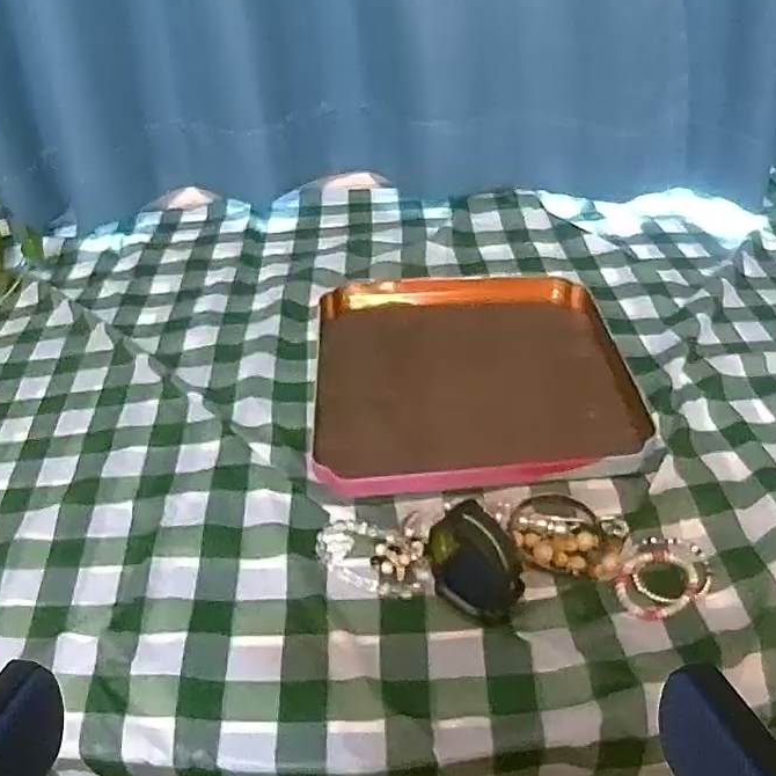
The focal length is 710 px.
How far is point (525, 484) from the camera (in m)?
0.481
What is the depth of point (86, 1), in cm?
61.4
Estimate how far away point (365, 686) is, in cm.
38.5
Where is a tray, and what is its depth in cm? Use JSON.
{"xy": [480, 381], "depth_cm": 57.1}
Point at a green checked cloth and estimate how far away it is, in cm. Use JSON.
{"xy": [74, 475], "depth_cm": 52.6}
